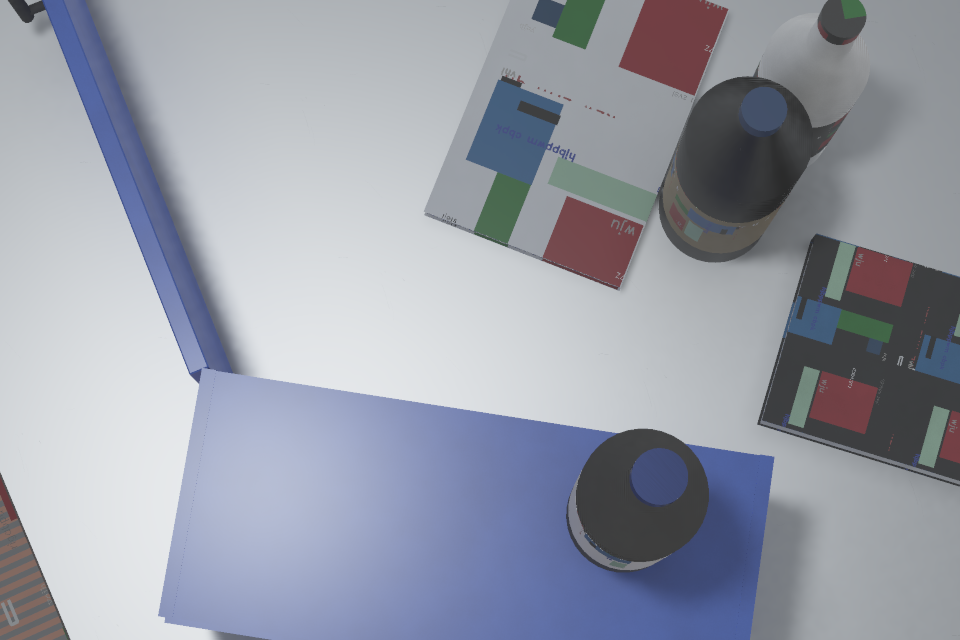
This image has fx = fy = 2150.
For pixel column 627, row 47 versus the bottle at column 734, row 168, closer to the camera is the bottle at column 734, row 168.
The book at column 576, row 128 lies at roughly 171 cm from the camera.
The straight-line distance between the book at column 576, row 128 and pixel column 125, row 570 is 50 cm.
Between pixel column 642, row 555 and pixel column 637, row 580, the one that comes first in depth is pixel column 642, row 555.
